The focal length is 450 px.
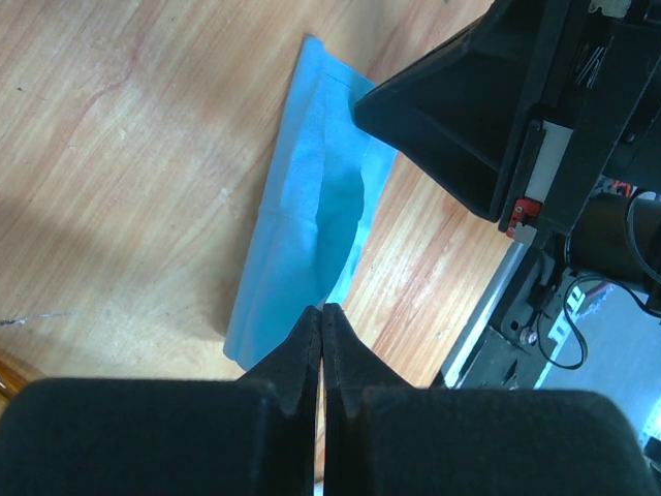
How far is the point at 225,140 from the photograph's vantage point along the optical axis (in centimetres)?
17.8

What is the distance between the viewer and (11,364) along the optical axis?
0.155m

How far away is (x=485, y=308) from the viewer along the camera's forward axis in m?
0.314

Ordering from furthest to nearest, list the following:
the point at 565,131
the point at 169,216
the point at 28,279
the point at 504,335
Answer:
the point at 504,335 > the point at 169,216 > the point at 28,279 > the point at 565,131

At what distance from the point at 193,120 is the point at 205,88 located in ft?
0.042

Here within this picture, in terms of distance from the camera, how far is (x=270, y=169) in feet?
0.623

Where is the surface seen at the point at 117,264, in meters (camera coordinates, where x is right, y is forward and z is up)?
(-0.081, 0.167, -0.006)

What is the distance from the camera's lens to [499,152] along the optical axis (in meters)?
0.152

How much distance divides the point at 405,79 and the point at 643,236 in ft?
0.701

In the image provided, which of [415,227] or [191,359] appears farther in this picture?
[415,227]

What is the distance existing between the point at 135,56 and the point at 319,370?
0.126m

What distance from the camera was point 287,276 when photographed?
6.76 inches

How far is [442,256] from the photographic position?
27.0 centimetres

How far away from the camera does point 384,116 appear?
7.35 inches

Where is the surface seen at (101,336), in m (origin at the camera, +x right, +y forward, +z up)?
(-0.089, 0.170, -0.034)

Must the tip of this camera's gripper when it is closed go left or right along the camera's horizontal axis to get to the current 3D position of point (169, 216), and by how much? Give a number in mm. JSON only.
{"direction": "left", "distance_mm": 60}

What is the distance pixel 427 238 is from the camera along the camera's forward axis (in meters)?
0.259

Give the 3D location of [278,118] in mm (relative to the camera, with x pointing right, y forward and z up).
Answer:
(-22, 187, 54)

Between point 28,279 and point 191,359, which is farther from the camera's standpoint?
point 191,359

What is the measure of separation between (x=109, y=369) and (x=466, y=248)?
0.685ft

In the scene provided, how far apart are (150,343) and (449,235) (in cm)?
17.7

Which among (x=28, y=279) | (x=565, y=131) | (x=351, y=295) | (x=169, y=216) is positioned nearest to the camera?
(x=565, y=131)

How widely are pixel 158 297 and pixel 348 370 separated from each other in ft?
0.387

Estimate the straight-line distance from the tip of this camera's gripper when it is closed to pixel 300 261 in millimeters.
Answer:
29

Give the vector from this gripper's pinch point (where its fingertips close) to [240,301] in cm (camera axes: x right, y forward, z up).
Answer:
(-3.4, 3.3, -0.2)

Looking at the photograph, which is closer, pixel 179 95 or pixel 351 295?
pixel 179 95

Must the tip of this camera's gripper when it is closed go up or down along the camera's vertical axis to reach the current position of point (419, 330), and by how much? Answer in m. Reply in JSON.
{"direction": "down", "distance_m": 0.031}
